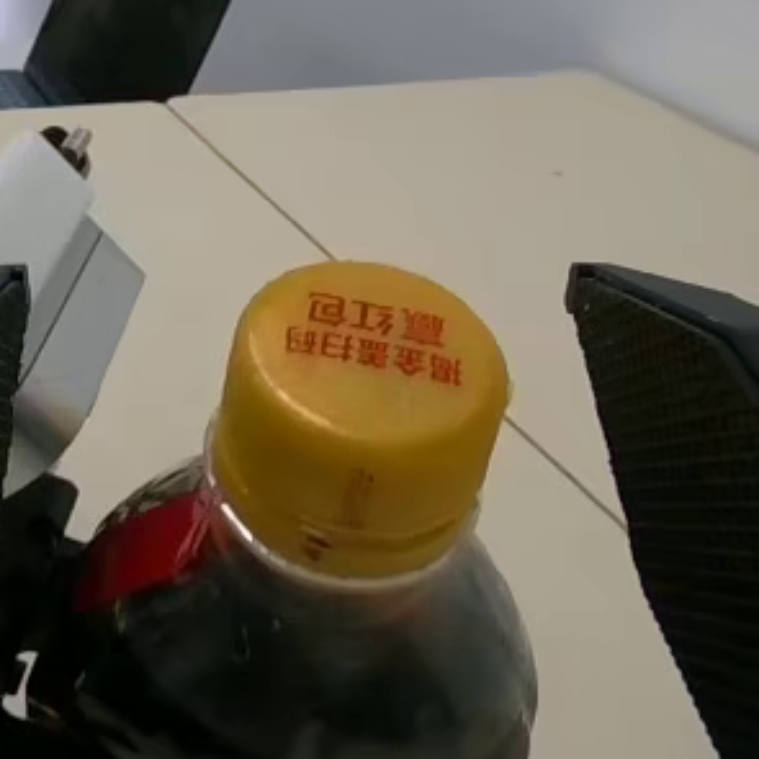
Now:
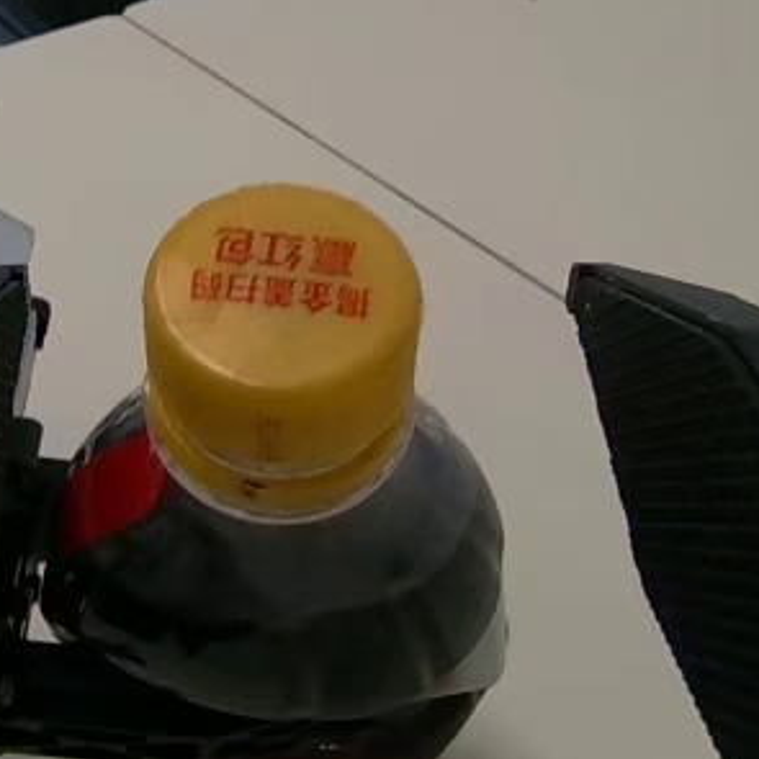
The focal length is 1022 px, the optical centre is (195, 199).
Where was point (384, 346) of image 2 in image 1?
moved
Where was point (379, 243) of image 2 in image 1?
moved
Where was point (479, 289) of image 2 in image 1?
hidden
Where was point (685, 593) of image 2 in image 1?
on the gripper
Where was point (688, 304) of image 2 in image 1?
on the gripper
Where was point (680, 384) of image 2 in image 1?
on the gripper
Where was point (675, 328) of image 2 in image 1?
on the gripper
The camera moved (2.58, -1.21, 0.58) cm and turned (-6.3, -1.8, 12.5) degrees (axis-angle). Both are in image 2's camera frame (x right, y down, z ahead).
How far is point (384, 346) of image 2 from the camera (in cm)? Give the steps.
Match in image 1: it moved, so can't triangulate
Depth by eye ≈ 8.8 cm
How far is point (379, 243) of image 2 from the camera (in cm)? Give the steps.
Match in image 1: it moved, so can't triangulate
Depth by eye ≈ 9.4 cm
